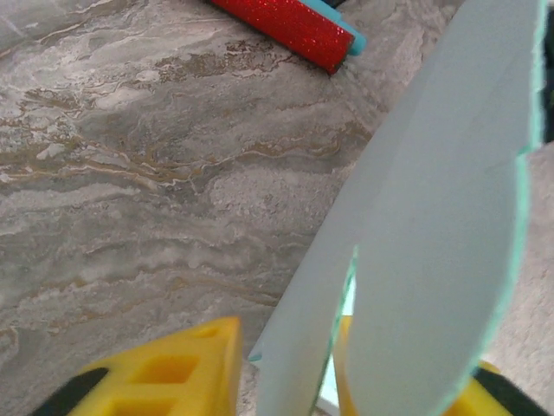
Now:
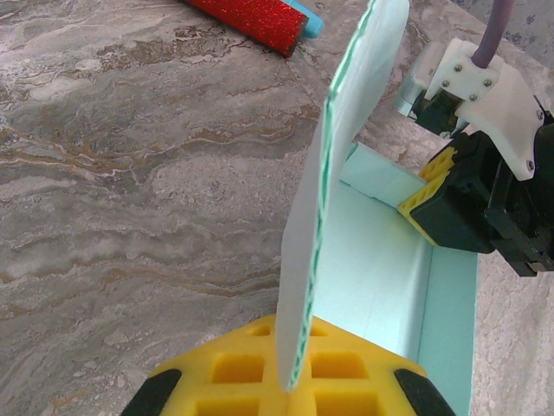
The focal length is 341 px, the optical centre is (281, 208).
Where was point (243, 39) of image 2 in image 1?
[289, 54]
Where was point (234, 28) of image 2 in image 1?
[280, 43]
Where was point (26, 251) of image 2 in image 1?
[96, 257]
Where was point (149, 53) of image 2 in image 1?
[203, 66]
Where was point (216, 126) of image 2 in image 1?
[268, 140]
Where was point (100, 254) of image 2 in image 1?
[164, 262]
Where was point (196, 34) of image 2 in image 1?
[246, 48]
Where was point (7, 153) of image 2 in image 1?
[77, 160]
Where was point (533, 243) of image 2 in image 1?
moved
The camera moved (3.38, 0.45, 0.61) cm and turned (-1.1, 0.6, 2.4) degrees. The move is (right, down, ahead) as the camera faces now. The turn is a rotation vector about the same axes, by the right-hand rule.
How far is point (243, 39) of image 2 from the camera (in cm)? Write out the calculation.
Match in image 1: (289, 54)
Lens distortion: small
With the camera's turn undone = (289, 54) rotated by (1.1, -0.6, -2.4) degrees = (279, 46)
Parallax in x = 279 − 243 = 36 px
Pixels from centre = 279 − 281 = -2 px
Depth = (focal length × move right − pixels from centre × move ahead) ÷ parallax = (341 × 3.38 − (-2) × 0.61) ÷ 36 = (1152.58 − (-1.22)) ÷ 36 = 1153.8 ÷ 36 = 32.0 cm
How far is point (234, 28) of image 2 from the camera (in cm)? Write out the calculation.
Match in image 1: (280, 43)
Lens distortion: small
With the camera's turn undone = (280, 43) rotated by (1.1, -0.6, -2.4) degrees = (269, 35)
Parallax in x = 269 − 234 = 35 px
Pixels from centre = 269 − 281 = -12 px
Depth = (focal length × move right − pixels from centre × move ahead) ÷ parallax = (341 × 3.38 − (-12) × 0.61) ÷ 35 = (1152.58 − (-7.32)) ÷ 35 = 1159.9 ÷ 35 = 33.1 cm
